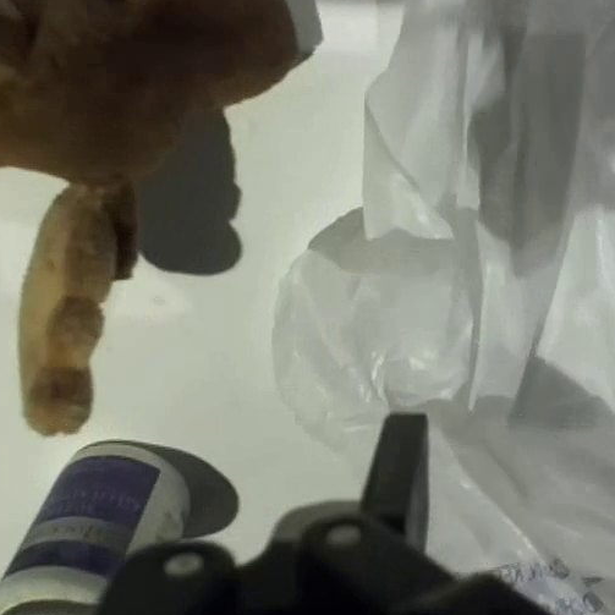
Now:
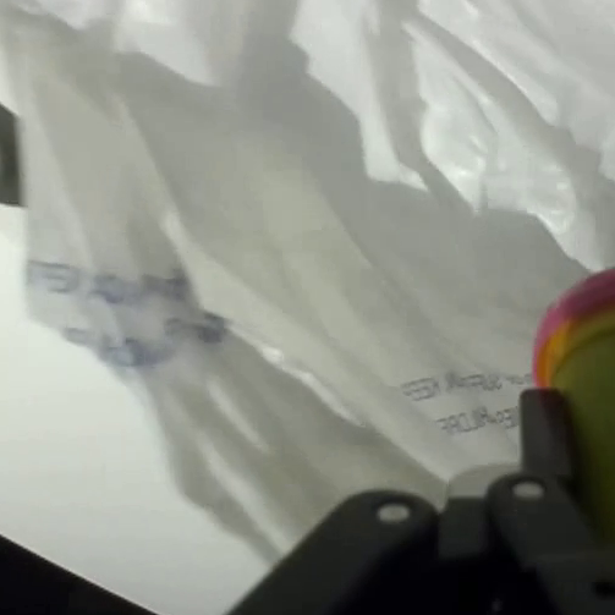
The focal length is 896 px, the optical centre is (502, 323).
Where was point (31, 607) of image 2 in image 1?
out of view
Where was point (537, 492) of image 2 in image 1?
on the gripper
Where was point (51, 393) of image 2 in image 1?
out of view
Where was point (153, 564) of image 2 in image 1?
out of view
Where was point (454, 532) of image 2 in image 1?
on the gripper
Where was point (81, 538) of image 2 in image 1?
out of view
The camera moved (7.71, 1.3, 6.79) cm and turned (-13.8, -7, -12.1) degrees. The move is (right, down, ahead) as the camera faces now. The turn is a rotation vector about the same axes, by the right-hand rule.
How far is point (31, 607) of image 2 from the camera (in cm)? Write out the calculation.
Same point in image 1: out of view, so can't triangulate
Depth ~ 189.8 cm
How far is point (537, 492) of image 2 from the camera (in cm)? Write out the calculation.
Same point in image 1: it moves with the camera, so can't triangulate
Depth ~ 12.5 cm
